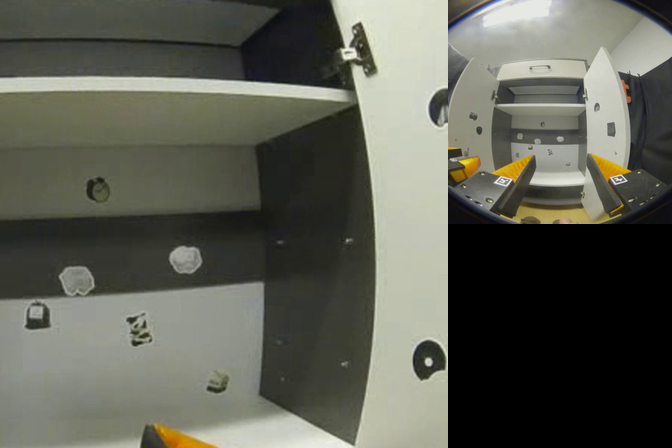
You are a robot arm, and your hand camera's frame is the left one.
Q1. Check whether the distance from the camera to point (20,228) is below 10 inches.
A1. no

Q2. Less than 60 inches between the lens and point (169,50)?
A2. yes

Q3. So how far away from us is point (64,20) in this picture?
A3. 23 inches

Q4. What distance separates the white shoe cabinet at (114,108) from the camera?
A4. 18 inches

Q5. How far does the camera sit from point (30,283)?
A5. 23 inches

